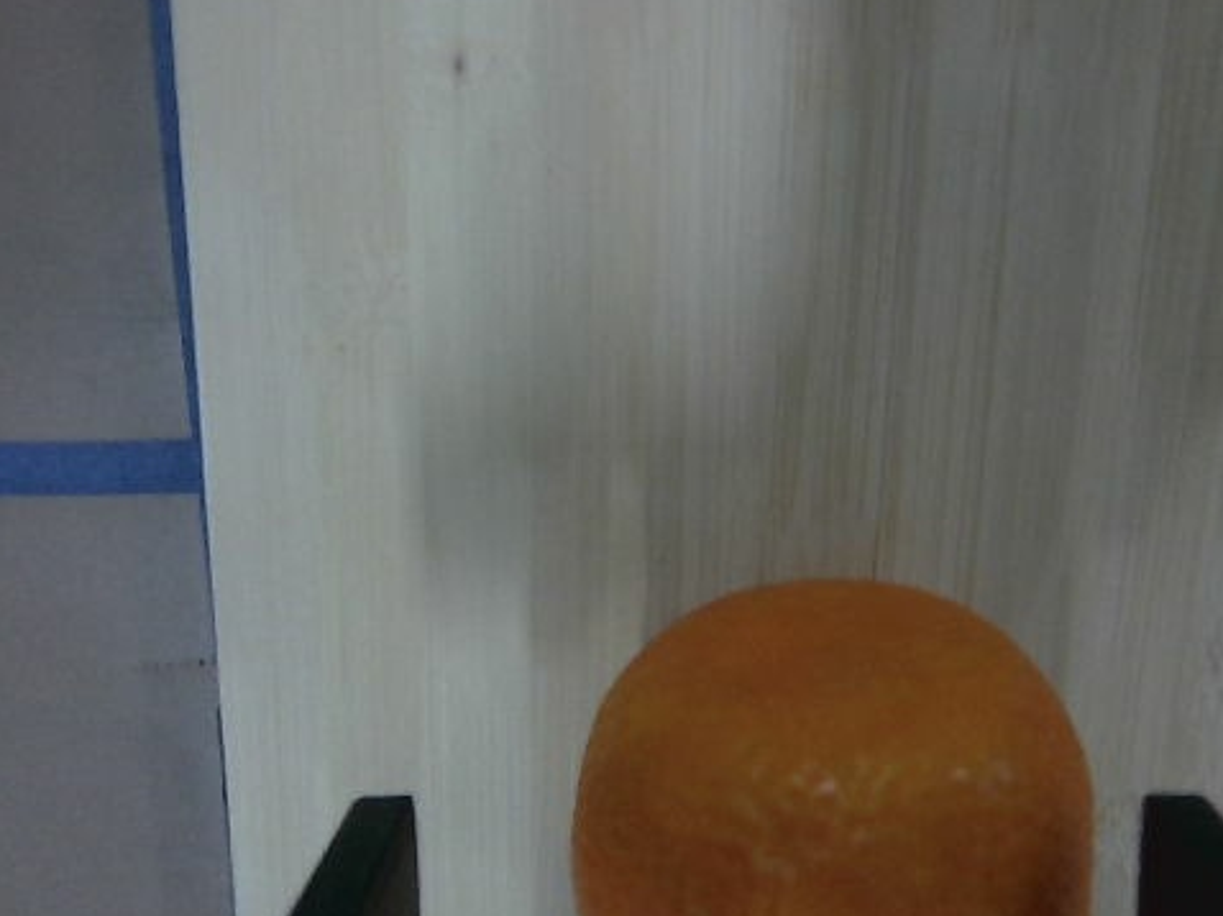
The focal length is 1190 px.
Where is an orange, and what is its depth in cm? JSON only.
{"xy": [832, 812], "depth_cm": 14.0}
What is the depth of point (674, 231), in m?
0.188
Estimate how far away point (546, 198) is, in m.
0.187
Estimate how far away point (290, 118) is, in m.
0.184
